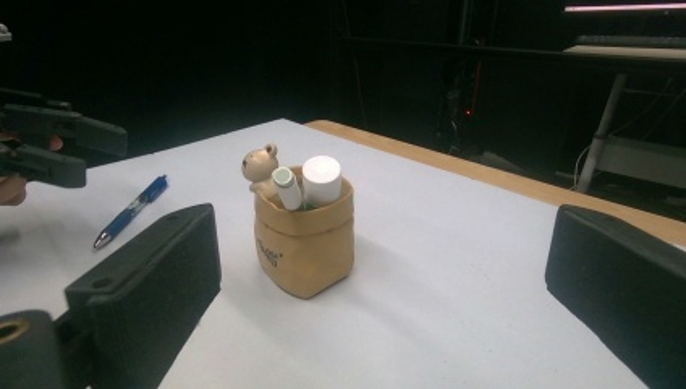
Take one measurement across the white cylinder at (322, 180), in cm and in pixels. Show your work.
Actual size ~ 3.2 cm
Edge pixels: (322, 156), (322, 205)
Size in pixels = 205 - 156 = 49 px
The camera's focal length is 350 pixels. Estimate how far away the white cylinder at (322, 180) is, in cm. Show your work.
Depth = focal length * actual size / size in pixels = 350 * 3.2 / 49 = 22.9 cm
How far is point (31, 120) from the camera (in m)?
0.292
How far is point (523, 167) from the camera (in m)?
1.863
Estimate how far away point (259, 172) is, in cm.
25.2
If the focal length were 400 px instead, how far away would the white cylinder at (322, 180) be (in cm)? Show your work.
Depth = focal length * actual size / size in pixels = 400 * 3.2 / 49 = 26.1 cm
